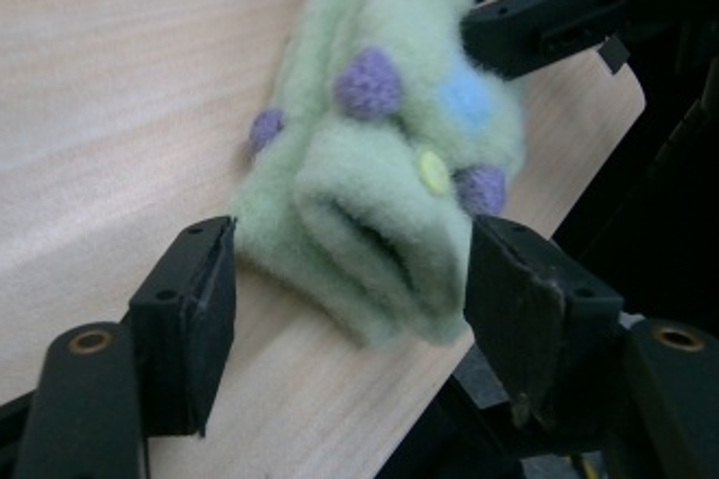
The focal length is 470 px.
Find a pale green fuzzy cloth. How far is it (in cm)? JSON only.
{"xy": [350, 208], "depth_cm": 10.8}
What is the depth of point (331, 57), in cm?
13.7
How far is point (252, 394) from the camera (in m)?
0.112
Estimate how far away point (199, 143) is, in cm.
13.0
